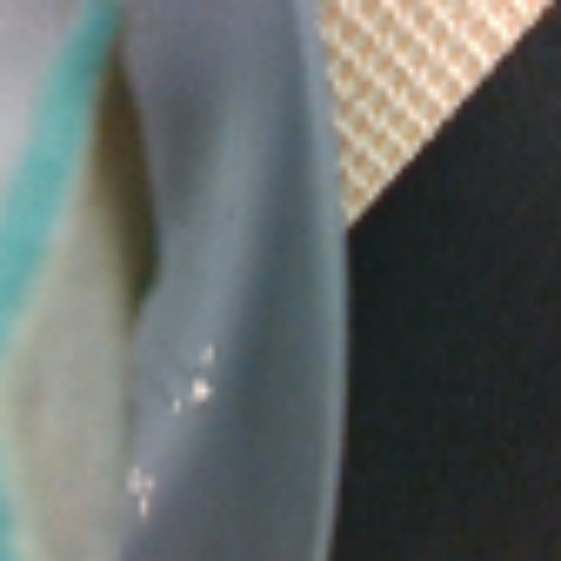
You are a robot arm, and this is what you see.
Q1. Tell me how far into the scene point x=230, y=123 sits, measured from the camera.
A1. 7.8 cm

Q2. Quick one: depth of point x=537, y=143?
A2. 8.1 cm

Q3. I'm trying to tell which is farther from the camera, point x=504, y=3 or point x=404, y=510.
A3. point x=404, y=510

